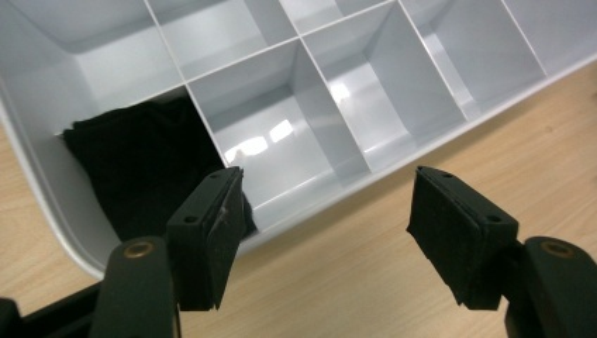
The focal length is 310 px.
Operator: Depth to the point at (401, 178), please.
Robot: Roughly 214 mm.
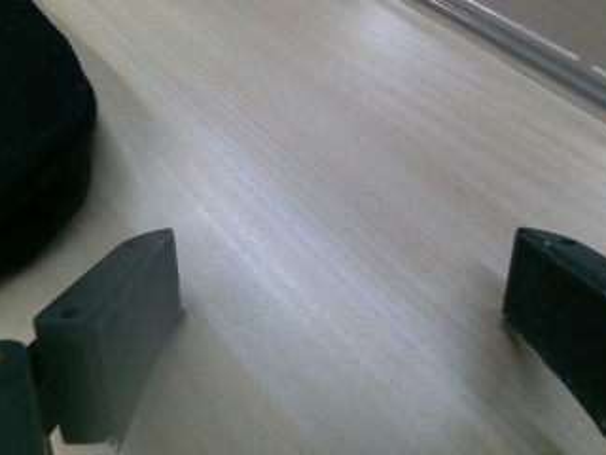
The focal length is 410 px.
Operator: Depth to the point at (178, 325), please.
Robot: Roughly 95 mm.
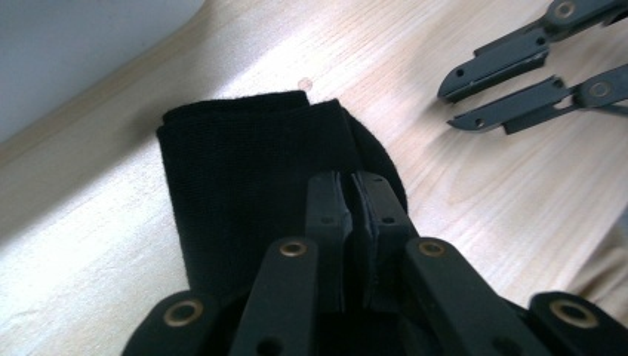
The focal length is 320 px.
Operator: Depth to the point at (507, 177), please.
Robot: Roughly 154 mm.
